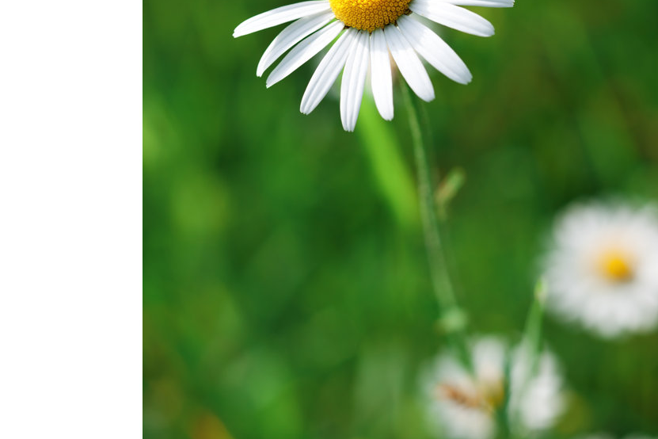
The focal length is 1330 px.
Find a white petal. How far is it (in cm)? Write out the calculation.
Position in the image: (354, 80)
Opposite edges: (346, 131), (362, 30)
Apparent size = √((362 - 346)² + (131 - 30)²) = 102 px
Actual size ≈ 1.7 cm
Distance = focal length · actual size / apparent size = 1330 · 1.7 / 102 = 22.2 cm
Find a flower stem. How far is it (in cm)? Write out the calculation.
Position in the image: (435, 236)
Opposite edges: (404, 82), (470, 369)
Apparent size = √((470 - 404)² + (369 - 82)²) = 294 px
Actual size ≈ 5.8 cm
Distance = focal length · actual size / apparent size = 1330 · 5.8 / 294 = 26.2 cm
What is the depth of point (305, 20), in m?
0.230
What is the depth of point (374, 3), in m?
0.222
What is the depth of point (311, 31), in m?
0.229
